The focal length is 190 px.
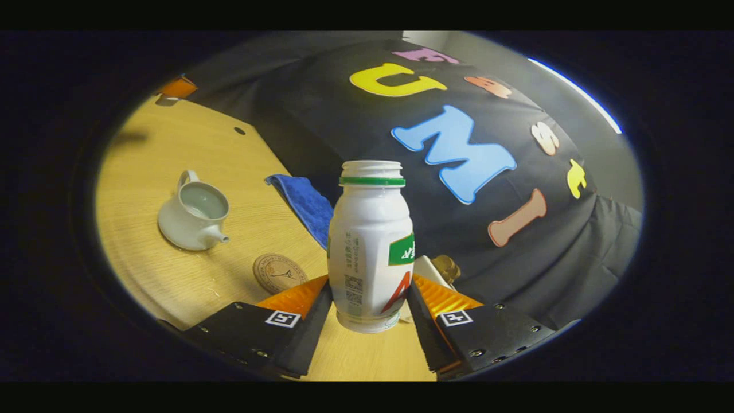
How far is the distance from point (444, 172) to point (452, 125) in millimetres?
189

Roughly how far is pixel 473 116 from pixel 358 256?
0.674 metres

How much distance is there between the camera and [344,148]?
0.544m

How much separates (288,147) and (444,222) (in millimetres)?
592

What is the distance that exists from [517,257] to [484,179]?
0.365m

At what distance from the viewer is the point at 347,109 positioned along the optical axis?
1.687ft

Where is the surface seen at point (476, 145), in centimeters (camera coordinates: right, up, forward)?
(36.4, 28.9, 47.9)

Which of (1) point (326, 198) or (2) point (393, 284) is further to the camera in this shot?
(1) point (326, 198)

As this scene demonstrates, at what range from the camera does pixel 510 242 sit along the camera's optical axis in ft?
1.706

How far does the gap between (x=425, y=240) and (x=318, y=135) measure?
51.7 centimetres

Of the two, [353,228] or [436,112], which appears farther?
[436,112]

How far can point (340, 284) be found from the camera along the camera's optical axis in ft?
0.385

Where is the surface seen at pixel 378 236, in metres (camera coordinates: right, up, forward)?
(0.008, -0.007, 0.099)

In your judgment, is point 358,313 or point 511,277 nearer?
point 358,313

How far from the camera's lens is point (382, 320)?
4.82 inches

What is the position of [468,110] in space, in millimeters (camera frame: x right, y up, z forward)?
(358, 438, 456)

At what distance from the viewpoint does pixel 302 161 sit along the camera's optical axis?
1.898 ft

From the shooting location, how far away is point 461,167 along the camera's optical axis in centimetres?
50.2

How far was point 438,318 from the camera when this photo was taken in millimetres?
77

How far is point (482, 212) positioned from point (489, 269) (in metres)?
0.242

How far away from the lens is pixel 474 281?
565mm
